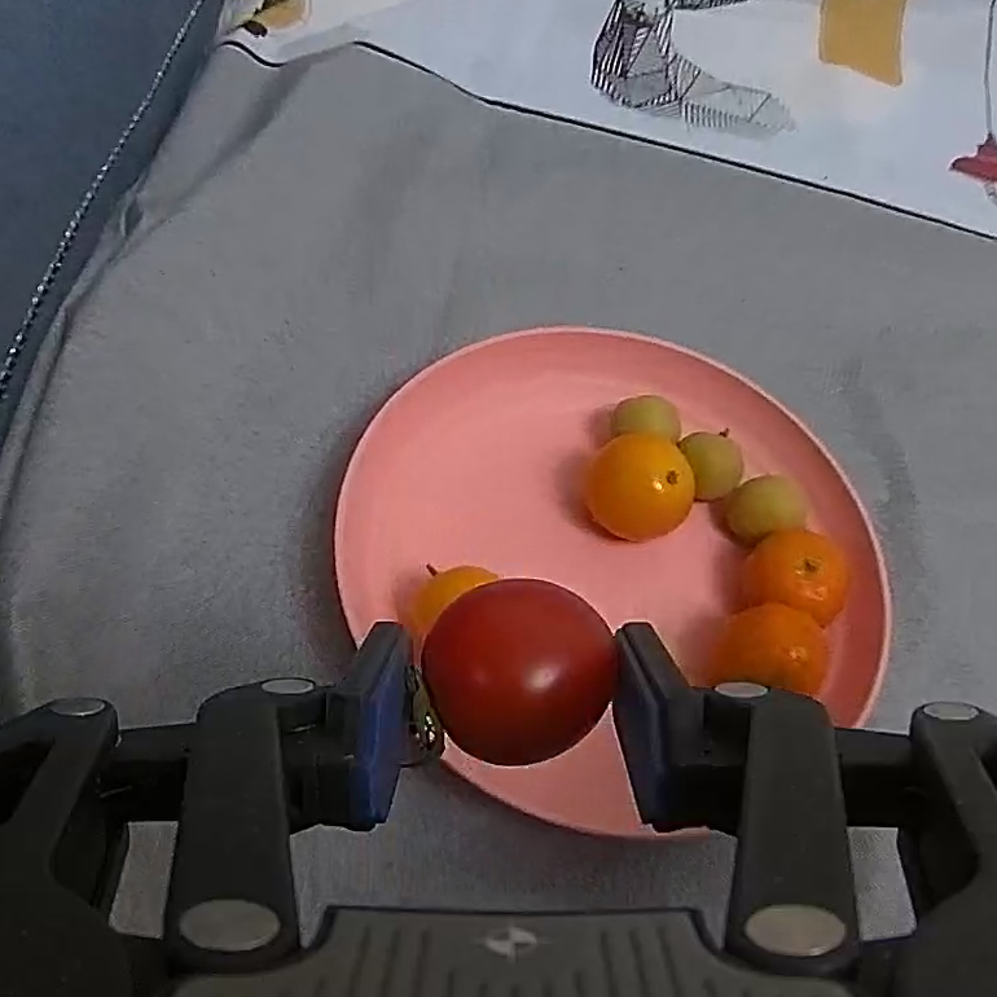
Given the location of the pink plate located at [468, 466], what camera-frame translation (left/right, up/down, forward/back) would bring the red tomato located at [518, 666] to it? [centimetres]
left: 2 cm / up: 2 cm / forward: 22 cm
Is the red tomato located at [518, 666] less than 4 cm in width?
yes
